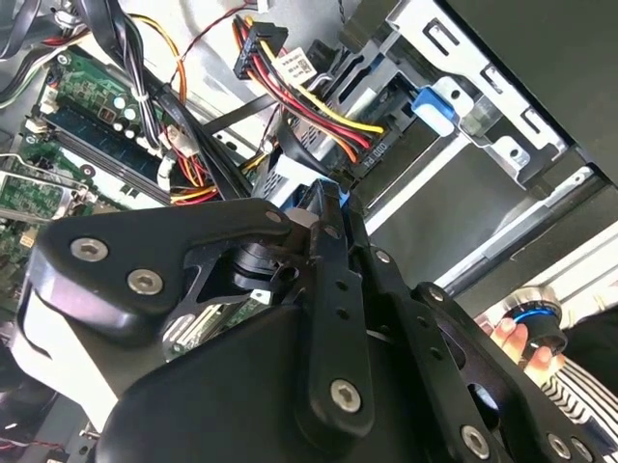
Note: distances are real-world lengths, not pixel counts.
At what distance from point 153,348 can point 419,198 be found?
8.76 inches

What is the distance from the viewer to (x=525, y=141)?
144 millimetres

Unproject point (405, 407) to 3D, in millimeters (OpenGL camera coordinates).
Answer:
(19, -35, -74)

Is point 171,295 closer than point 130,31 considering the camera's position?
Yes

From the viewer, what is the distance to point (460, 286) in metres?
0.171

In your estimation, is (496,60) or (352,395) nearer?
(352,395)

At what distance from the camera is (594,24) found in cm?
11.0

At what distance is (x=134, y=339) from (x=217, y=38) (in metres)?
0.254

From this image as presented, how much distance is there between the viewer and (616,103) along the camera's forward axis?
123mm

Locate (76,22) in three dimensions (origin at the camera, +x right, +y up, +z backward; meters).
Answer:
(-0.135, 0.122, -0.223)

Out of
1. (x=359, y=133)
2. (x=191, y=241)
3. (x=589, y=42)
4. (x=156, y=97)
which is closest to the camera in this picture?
(x=191, y=241)

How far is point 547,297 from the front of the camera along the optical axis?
0.401m

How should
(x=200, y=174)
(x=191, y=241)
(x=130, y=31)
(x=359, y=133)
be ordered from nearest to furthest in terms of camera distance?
(x=191, y=241) → (x=359, y=133) → (x=130, y=31) → (x=200, y=174)

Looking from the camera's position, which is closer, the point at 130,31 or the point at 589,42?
the point at 589,42

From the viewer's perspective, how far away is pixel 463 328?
0.106m

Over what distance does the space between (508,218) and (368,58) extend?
100 mm

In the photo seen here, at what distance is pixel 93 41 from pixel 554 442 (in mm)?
320

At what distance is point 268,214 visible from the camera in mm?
112

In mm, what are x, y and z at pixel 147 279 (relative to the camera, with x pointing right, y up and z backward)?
(-30, -9, -71)

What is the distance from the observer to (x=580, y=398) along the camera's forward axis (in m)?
0.592

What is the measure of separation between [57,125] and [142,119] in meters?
0.073

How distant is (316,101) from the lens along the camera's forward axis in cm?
14.9

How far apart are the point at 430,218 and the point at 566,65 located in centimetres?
13.0
